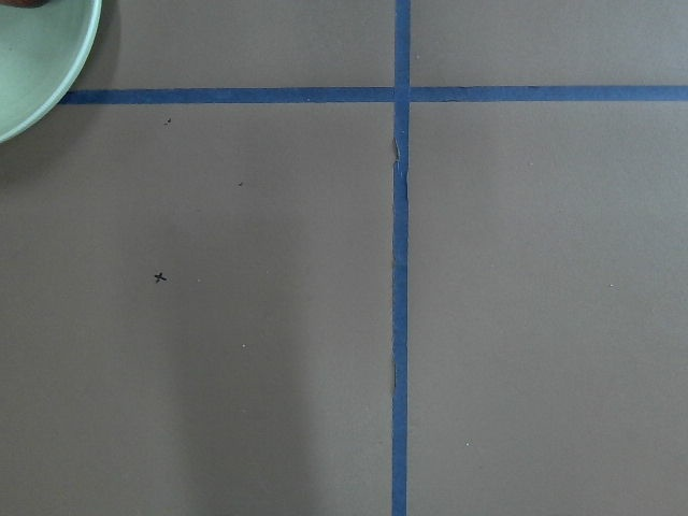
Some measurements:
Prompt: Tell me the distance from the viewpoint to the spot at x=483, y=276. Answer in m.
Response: 0.337 metres

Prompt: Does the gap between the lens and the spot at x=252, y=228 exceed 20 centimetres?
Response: yes

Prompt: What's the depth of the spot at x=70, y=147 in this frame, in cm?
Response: 33.9 centimetres

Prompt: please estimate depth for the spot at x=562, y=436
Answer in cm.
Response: 34.0 centimetres

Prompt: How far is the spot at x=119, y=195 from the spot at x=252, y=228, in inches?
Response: 3.7 inches

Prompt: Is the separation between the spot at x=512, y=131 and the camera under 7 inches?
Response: no

